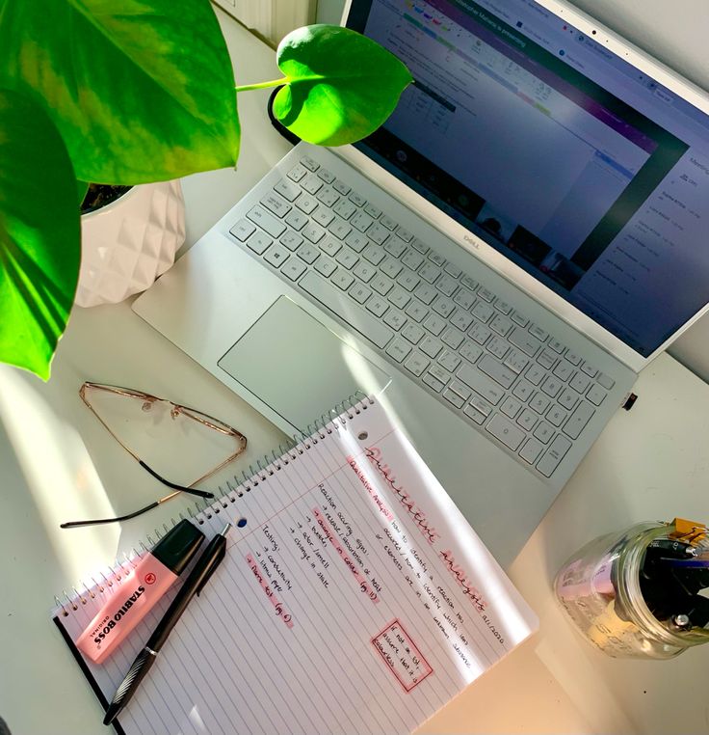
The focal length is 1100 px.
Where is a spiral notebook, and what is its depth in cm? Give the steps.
Position in the image: (324, 599)
Opposite edges: (100, 695), (478, 537)
Apparent size = √((478 - 100)² + (695 - 537)²) = 410 px
Actual size ≈ 27.1 cm
Distance = focal length × actual size / apparent size = 1100 × 27.1 / 410 = 72.7 cm
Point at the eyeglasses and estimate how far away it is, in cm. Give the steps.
Position in the image: (161, 438)
Opposite edges: (82, 399), (230, 461)
Apparent size = √((230 - 82)² + (461 - 399)²) = 160 px
Actual size ≈ 11.6 cm
Distance = focal length × actual size / apparent size = 1100 × 11.6 / 160 = 79.8 cm
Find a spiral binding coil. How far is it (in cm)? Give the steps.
Position in the image: (230, 492)
Opposite edges: (63, 608), (369, 396)
Apparent size = √((369 - 63)² + (608 - 396)²) = 372 px
Actual size ≈ 25.9 cm
Distance = focal length × actual size / apparent size = 1100 × 25.9 / 372 = 76.6 cm
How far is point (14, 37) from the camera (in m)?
0.59
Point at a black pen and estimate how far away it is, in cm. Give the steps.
Position in the image: (169, 623)
Opposite edges: (105, 723), (230, 525)
Apparent size = √((230 - 105)² + (723 - 525)²) = 234 px
Actual size ≈ 15.3 cm
Distance = focal length × actual size / apparent size = 1100 × 15.3 / 234 = 71.9 cm
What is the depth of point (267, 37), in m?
0.94
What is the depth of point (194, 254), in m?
0.85
